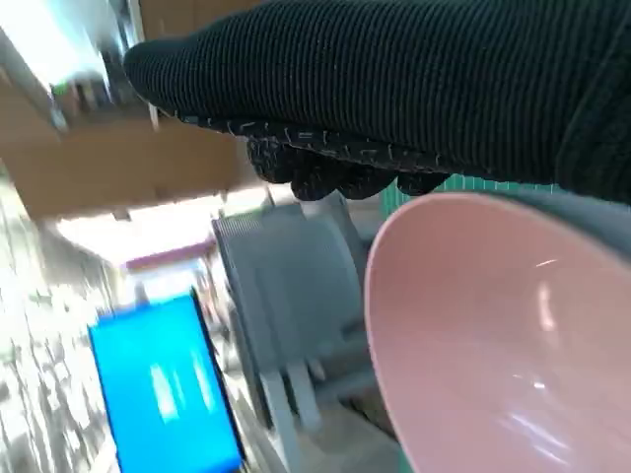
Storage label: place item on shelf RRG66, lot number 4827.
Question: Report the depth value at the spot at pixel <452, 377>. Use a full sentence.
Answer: The range from the camera to the spot at pixel <452, 377> is 18.2 cm.

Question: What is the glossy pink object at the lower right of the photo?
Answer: A bowl

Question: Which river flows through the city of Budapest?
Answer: The Danube

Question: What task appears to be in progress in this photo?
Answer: Handling tableware

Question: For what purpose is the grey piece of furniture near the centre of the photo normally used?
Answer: Sitting

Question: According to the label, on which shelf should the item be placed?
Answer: The item should be placed on shelf RRG66.

